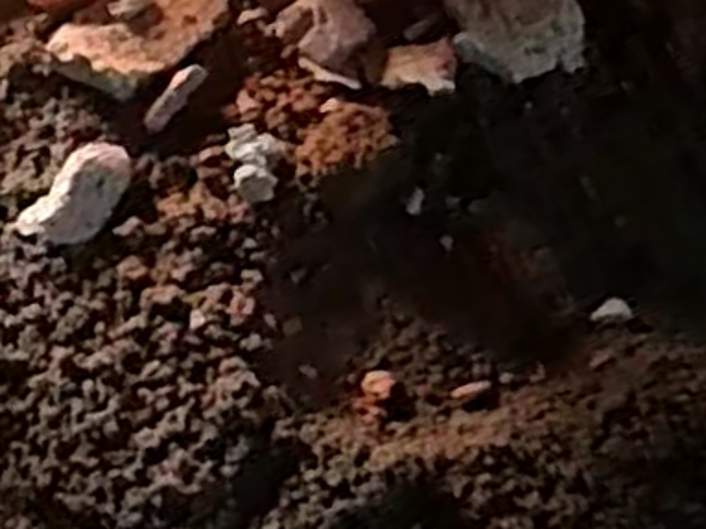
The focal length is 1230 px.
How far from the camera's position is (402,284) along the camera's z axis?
487 mm

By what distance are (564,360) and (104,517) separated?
18.3 centimetres

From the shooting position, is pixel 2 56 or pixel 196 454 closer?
pixel 196 454

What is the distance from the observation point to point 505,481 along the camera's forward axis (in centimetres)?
45.4

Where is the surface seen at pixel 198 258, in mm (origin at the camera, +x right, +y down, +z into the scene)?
(-60, -2, 471)

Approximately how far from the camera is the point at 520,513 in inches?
17.73

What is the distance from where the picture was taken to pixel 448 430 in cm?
46.9

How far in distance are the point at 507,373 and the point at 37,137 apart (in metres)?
0.209

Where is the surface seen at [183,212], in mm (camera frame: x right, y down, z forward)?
(-66, -20, 475)

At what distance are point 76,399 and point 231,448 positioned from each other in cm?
6.2

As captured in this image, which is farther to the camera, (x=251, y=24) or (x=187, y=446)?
(x=251, y=24)

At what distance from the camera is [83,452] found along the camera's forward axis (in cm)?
45.1

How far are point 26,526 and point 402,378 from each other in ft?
0.495

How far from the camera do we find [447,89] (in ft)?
1.553

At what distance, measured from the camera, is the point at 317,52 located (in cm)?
48.0

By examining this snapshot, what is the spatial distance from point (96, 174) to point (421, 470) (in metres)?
0.166

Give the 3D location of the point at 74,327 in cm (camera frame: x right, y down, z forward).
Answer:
(-10.7, 2.4, 46.5)

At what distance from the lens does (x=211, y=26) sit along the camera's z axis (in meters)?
0.493

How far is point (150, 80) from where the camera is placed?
48.9 cm

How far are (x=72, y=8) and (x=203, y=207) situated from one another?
0.104 meters
